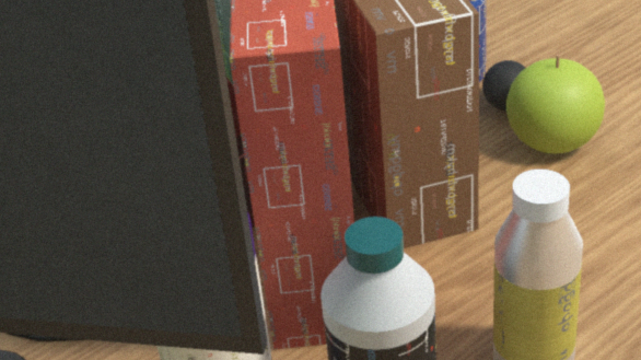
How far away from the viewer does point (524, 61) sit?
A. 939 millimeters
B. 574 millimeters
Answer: A
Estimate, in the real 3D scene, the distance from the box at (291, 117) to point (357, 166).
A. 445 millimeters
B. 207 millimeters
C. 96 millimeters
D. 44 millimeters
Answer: B
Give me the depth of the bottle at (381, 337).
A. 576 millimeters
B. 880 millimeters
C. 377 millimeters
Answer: A
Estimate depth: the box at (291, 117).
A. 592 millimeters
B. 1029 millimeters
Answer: A
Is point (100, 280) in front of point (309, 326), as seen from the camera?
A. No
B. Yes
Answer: B
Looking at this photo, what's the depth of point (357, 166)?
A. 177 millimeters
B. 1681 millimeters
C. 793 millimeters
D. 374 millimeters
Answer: C
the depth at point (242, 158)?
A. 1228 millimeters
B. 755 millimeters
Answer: B
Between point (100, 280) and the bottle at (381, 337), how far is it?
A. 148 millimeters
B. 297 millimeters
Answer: A
